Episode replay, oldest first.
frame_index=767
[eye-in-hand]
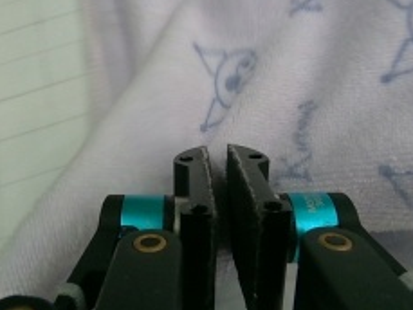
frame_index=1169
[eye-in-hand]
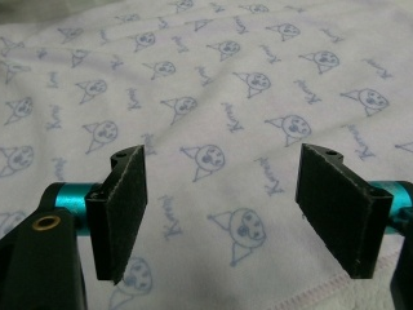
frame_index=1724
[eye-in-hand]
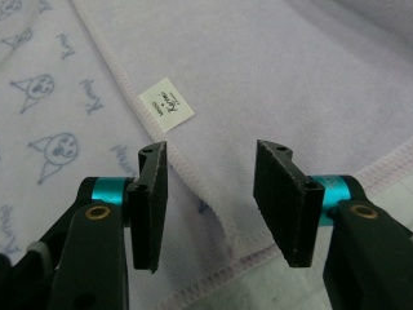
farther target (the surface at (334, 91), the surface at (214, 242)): the surface at (334, 91)
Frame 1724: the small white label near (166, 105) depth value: 164 mm
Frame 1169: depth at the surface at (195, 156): 174 mm
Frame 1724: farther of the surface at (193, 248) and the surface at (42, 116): the surface at (42, 116)
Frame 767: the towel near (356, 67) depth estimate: 122 mm
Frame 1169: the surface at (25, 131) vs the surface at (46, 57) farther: the surface at (46, 57)
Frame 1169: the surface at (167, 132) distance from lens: 188 mm
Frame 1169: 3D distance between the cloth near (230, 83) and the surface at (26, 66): 192 mm
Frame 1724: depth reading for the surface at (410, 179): 124 mm
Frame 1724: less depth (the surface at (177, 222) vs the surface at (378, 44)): the surface at (177, 222)
